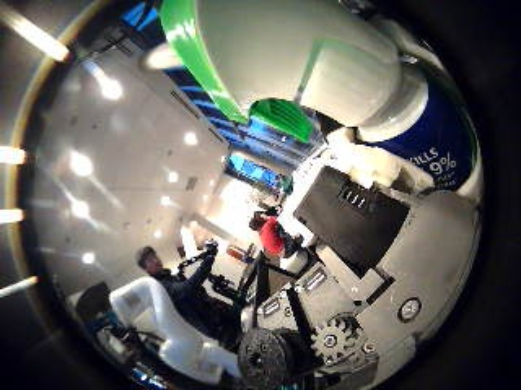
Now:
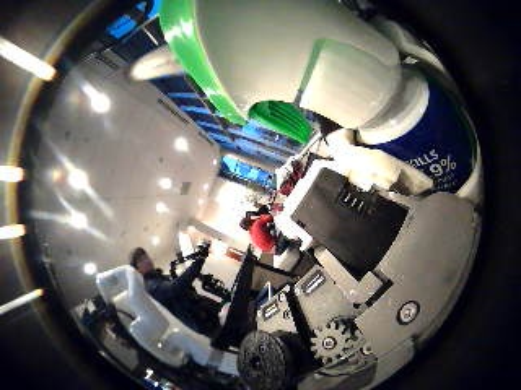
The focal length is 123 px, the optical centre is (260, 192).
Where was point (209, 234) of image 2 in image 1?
[210, 231]
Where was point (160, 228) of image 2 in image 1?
[163, 222]
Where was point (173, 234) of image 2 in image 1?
[176, 229]
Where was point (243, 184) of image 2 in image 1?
[248, 182]
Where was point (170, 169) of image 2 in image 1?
[177, 163]
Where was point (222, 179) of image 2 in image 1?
[227, 176]
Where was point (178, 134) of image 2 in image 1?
[188, 128]
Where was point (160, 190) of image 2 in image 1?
[166, 184]
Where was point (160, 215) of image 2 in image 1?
[164, 208]
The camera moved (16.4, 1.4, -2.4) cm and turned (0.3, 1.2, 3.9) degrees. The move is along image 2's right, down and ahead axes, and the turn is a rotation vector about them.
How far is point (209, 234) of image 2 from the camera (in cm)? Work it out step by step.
Match in image 1: (210, 231)
Lens distortion: small
Without the rotation = (210, 231) rotated by (-0.3, -1.2, -3.9) degrees = (210, 235)
Parallax in x = 210 − 209 = 1 px, too small to triangulate
Estimated depth ≈ 629.5 cm
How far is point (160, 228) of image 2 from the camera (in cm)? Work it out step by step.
Match in image 1: (163, 222)
Lens distortion: too large to triangulate
Estimated depth ≈ 382.2 cm
